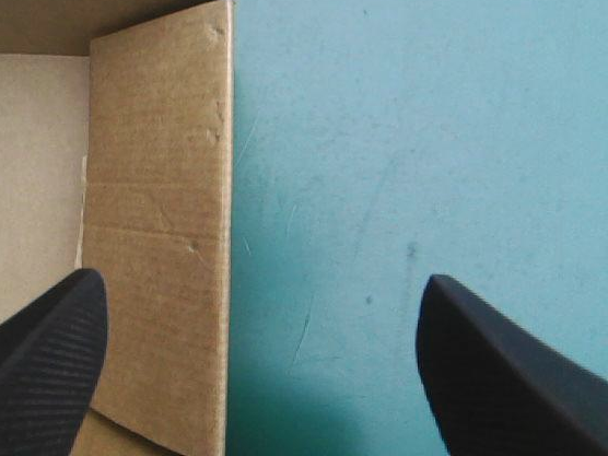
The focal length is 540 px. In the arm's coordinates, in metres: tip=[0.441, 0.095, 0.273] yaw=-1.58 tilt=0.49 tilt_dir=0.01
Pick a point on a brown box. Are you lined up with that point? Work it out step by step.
Brown box: pixel (69, 100)
Where the gripper would land: (259, 265)
Error right in the image ≈ -0.109 m
Error up in the image ≈ 0.090 m
Image right, in the arm's axes = (cos(yaw), sin(yaw)) = (cos(-1.58), sin(-1.58)) = (-0.009, -1.000)
Image up, in the arm's axes = (-sin(yaw), cos(yaw)) = (1.000, -0.009)
Move = error right × image right + error up × image up = -0.109 × (-0.009, -1.000) + 0.090 × (1.000, -0.009) = (0.091, 0.108) m
New position = tip + move = (0.441, 0.095) + (0.091, 0.108) = (0.532, 0.203) m
Distance to move = √(0.091² + 0.108²) = 0.141 m
Lined up (within 0.02 m)? 0.141 ≥ 0.02, so no
